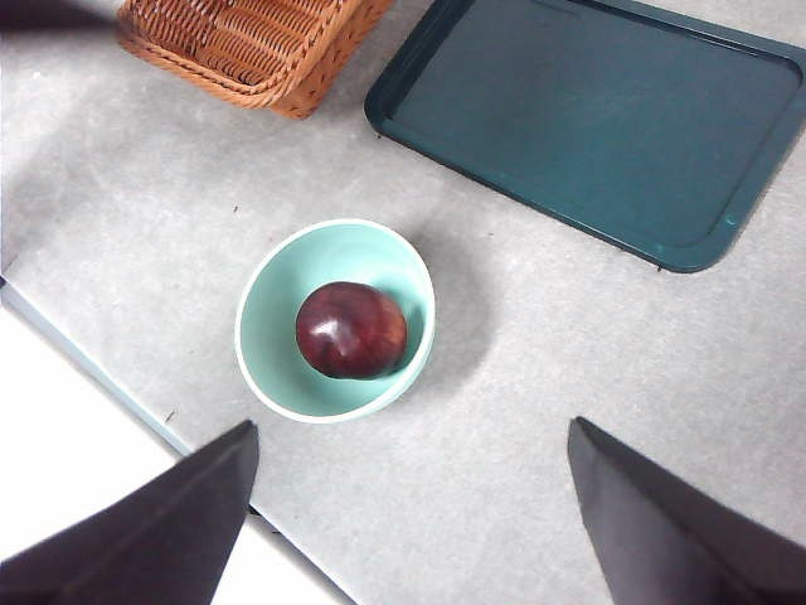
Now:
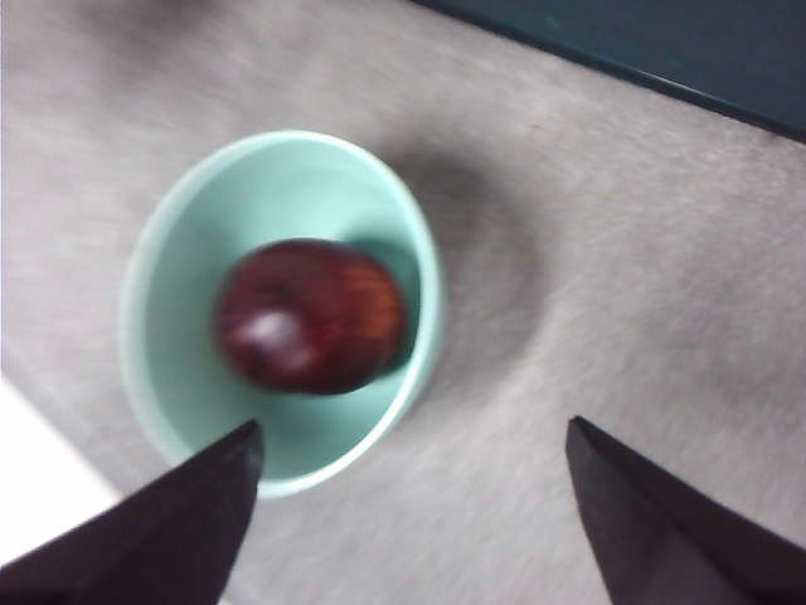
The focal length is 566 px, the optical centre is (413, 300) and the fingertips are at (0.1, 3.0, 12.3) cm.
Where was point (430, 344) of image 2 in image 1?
[427, 350]
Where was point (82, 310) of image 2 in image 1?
[159, 328]
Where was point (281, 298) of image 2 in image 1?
[343, 311]
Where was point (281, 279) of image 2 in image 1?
[343, 300]
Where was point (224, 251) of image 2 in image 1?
[292, 288]
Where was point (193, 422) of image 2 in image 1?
[268, 384]
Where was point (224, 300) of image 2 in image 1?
[305, 311]
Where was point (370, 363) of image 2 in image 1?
[387, 359]
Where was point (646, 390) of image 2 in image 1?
[549, 386]
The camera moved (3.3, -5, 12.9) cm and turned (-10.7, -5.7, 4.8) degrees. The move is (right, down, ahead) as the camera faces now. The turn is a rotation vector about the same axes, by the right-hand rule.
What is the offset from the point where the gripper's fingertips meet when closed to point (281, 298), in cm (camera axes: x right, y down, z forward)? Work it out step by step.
Same point in image 1: (343, 311)
Lens distortion: small
With the camera's turn undone = (343, 311) rotated by (10.7, 5.7, -4.8) degrees = (396, 208)
Parallax in x = 396 - 281 = 115 px
Pixels from centre = 396 - 413 = -17 px
Depth = (focal length · move right - pixels from centre · move ahead) / parallax = (566 · 3.3 - (-17) · 12.9) / 115 = (1867.8 - (-219.3)) / 115 = 2087.1 / 115 = 18.1 cm
Right of the camera = (x - centre x) · depth / focal length = (281 - 413) · 18.1 / 566 = -4.2 cm
Down from the camera = (y - centre y) · depth / focal length = (298 - 300) · 18.1 / 566 = -0.1 cm
Offset = (right, down, depth) - fingertips = (-4.2, -0.1, 18.1) - (0.1, 3.0, 12.3) = (-4.3, -3.1, 5.8) cm
Between the fingers? no
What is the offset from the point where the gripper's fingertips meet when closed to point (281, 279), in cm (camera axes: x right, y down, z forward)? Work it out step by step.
Same point in image 1: (343, 300)
Lens distortion: small
With the camera's turn undone = (343, 300) rotated by (10.7, 5.7, -4.8) degrees = (395, 197)
Parallax in x = 395 - 281 = 114 px
Pixels from centre = 395 - 413 = -18 px
Depth = (focal length · move right - pixels from centre · move ahead) / parallax = (566 · 3.3 - (-18) · 12.9) / 114 = (1867.8 - (-232.2)) / 114 = 2100 / 114 = 18.4 cm
Right of the camera = (x - centre x) · depth / focal length = (281 - 413) · 18.4 / 566 = -4.3 cm
Down from the camera = (y - centre y) · depth / focal length = (279 - 300) · 18.4 / 566 = -0.7 cm
Offset = (right, down, depth) - fingertips = (-4.3, -0.7, 18.4) - (0.1, 3.0, 12.3) = (-4.4, -3.7, 6.1) cm
Between the fingers? no
